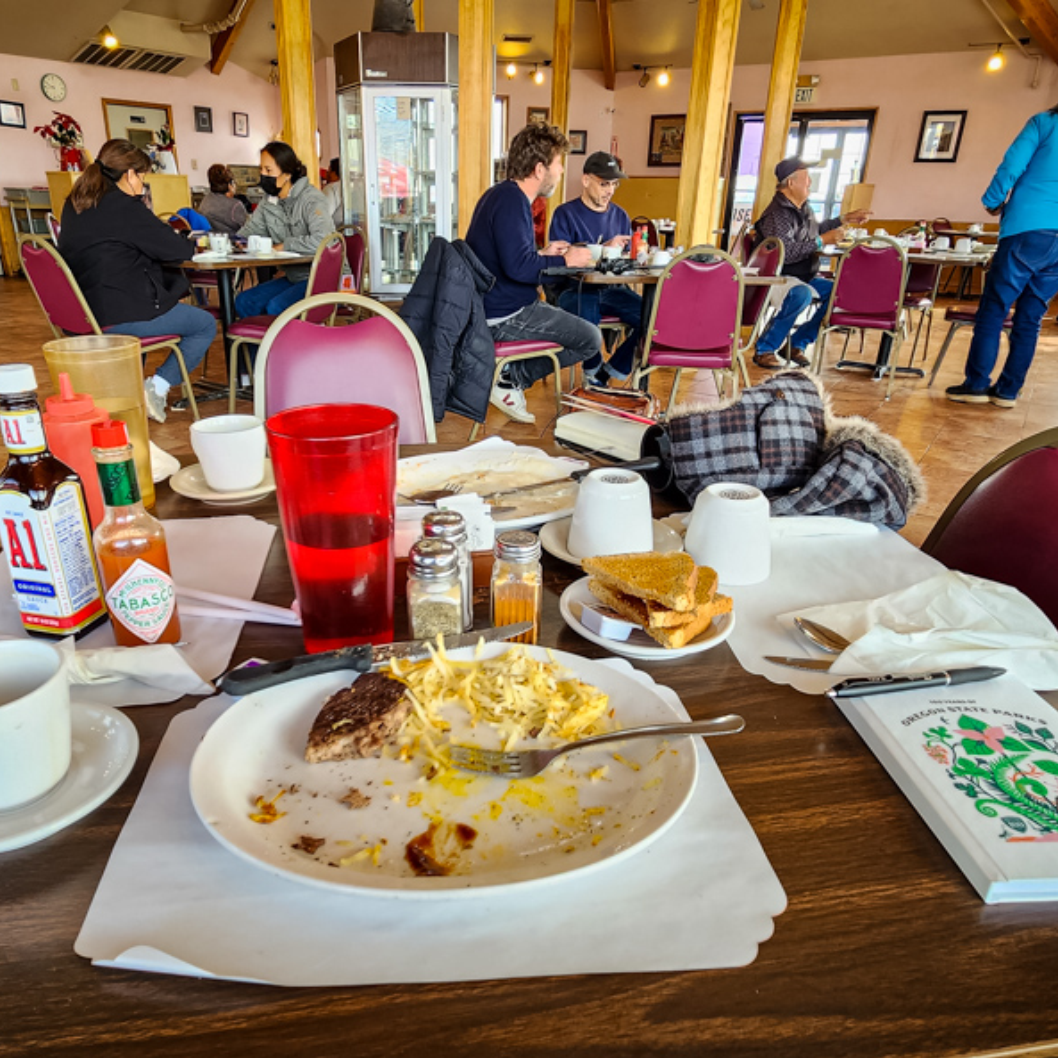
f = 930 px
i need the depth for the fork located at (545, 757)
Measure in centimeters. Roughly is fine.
55 cm
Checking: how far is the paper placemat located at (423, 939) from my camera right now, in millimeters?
457 mm
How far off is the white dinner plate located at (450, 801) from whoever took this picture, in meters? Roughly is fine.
0.54 m
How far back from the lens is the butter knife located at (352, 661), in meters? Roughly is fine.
0.63 m
